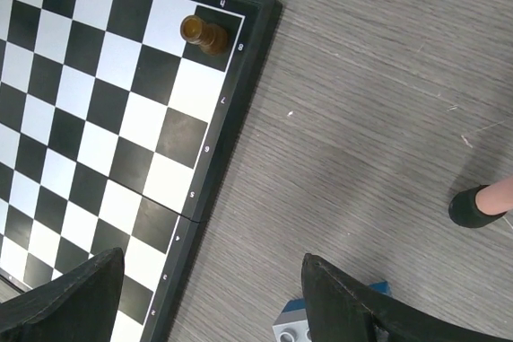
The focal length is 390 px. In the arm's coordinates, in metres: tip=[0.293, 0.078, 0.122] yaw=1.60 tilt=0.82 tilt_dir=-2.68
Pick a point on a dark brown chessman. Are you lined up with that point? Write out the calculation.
Dark brown chessman: at (205, 35)
Where the gripper would land if lowered vertically: (284, 218)
Gap right in the picture: about -0.037 m
Gap up in the picture: about 0.105 m
Picture right, in the arm's axes = (cos(yaw), sin(yaw)) = (cos(1.60), sin(1.60)) = (-0.029, 1.000)
Picture up, in the arm's axes = (-sin(yaw), cos(yaw)) = (-1.000, -0.029)
Move = gap right * picture right + gap up * picture up = -0.037 * (-0.029, 1.000) + 0.105 * (-1.000, -0.029) = (-0.104, -0.040) m
Target = tip + move = (0.293, 0.078) + (-0.104, -0.040) = (0.189, 0.038) m
Distance to move = sqrt((-0.104)^2 + (-0.040)^2) = 0.111 m
Lined up (within 0.02 m)? 0.111 >= 0.02, so no
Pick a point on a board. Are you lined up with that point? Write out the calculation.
Board: at (95, 109)
Where the gripper would land if lowered vertically: (284, 218)
Gap right in the picture: about -0.137 m
Gap up in the picture: about 0.072 m
Picture right, in the arm's axes = (cos(yaw), sin(yaw)) = (cos(1.60), sin(1.60)) = (-0.029, 1.000)
Picture up, in the arm's axes = (-sin(yaw), cos(yaw)) = (-1.000, -0.029)
Move = gap right * picture right + gap up * picture up = -0.137 * (-0.029, 1.000) + 0.072 * (-1.000, -0.029) = (-0.068, -0.139) m
Target = tip + move = (0.293, 0.078) + (-0.068, -0.139) = (0.225, -0.061) m
Distance to move = sqrt((-0.068)^2 + (-0.139)^2) = 0.155 m
Lined up (within 0.02 m)? 0.155 >= 0.02, so no
